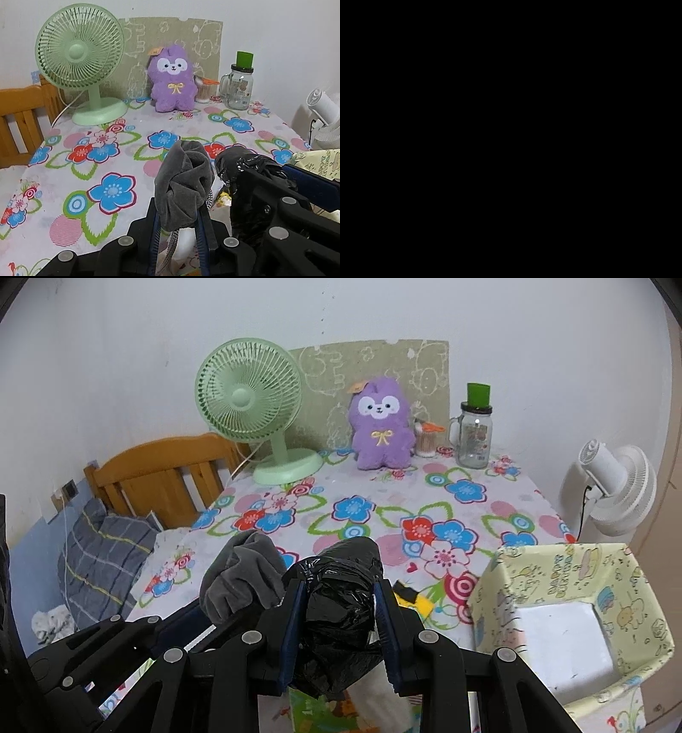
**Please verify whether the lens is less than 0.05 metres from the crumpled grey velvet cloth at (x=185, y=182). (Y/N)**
N

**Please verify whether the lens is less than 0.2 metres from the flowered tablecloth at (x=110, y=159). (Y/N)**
N

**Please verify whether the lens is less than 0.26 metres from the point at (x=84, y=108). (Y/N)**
N

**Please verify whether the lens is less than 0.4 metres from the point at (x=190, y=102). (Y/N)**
N

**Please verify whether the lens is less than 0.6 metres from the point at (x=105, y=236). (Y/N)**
Y

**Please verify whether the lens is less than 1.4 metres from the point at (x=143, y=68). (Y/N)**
Y

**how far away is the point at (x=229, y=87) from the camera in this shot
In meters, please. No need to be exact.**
Looks like 0.59 metres.

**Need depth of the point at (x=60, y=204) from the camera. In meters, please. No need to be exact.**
0.28 metres or so.

